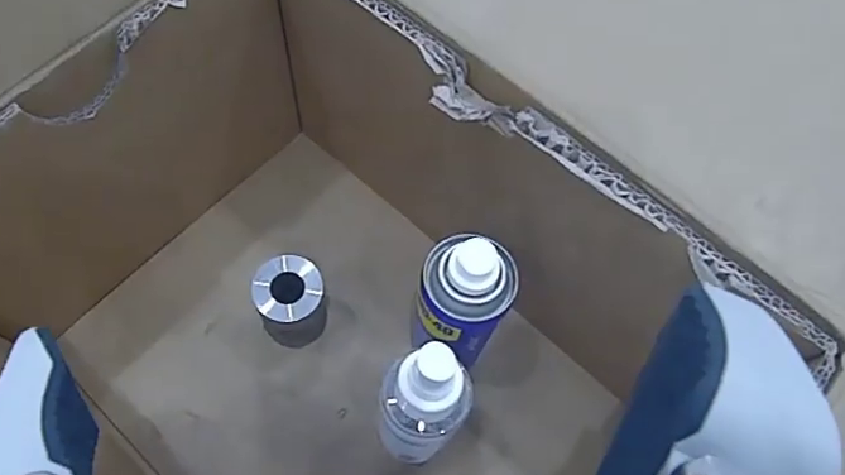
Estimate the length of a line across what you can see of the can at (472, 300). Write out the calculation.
Actual size ~ 4.0 cm
Endpoints: (421, 279), (504, 314)
Size in pixels = sqrt((504 - 421)**2 + (314 - 279)**2) = 90 px
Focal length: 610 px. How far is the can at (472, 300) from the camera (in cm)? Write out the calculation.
Depth = focal length * actual size / size in pixels = 610 * 4.0 / 90 = 27.1 cm
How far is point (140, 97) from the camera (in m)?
0.289
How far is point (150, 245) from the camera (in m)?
0.373
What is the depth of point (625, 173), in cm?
22.7
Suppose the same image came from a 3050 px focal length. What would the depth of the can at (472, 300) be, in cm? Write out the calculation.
Depth = focal length * actual size / size in pixels = 3050 * 4.0 / 90 = 135.6 cm
